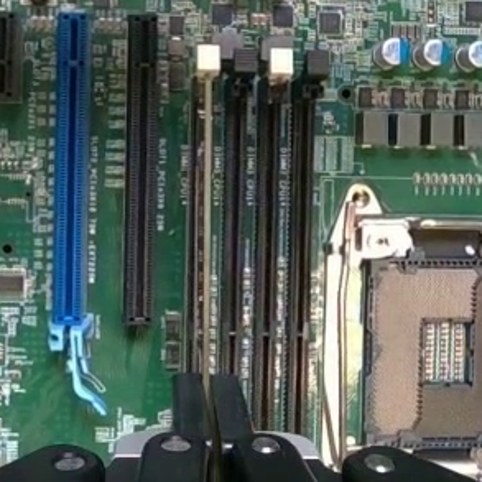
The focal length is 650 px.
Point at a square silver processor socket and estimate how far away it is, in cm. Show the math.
Position in the image: (451, 349)
Opposite edges: (443, 448), (447, 262)
Apparent size = √((447 - 443)² + (448 - 262)²) = 186 px
Physical size ≈ 5.9 cm
Distance from the camera = focal length · physical size / apparent size = 650 · 5.9 / 186 = 20.6 cm
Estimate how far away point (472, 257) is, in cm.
20.3
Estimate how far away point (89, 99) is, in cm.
19.9
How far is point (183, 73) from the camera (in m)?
0.20
